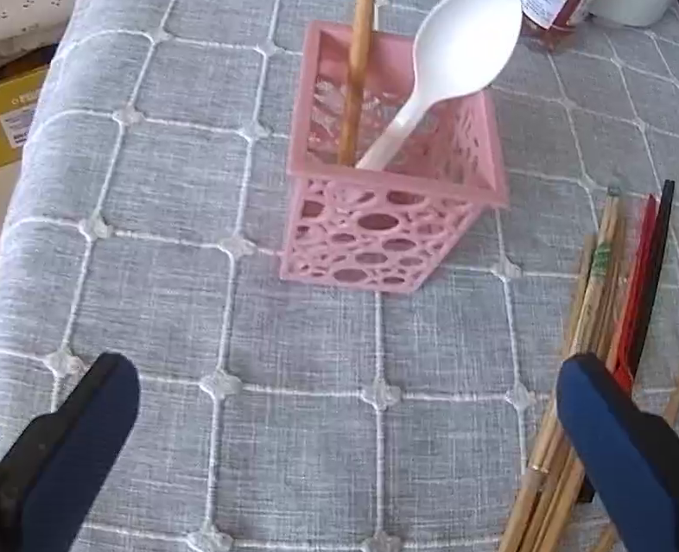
The depth of the grey checked cloth seen at <283, 447> exceeds that of the white plastic spoon seen at <456, 50> by 3.0 centimeters.
Measured from the camera, the farther of pixel <606, 426> and the pink lattice utensil basket seen at <396, 180> is the pink lattice utensil basket seen at <396, 180>.
Between the white plastic spoon seen at <456, 50> and the grey checked cloth seen at <283, 447>, the distance is 17.8 centimeters.
Weighing pixel <532, 296> against pixel <51, 463> for camera distance, the nearer is pixel <51, 463>.
Out of pixel <470, 287> and pixel <248, 3>, closest to the camera is pixel <470, 287>.
From where the picture was taken, pixel <433, 492> is about 22.2 centimeters away.
The distance between the lens and pixel <526, 312> is 27.0 centimeters.
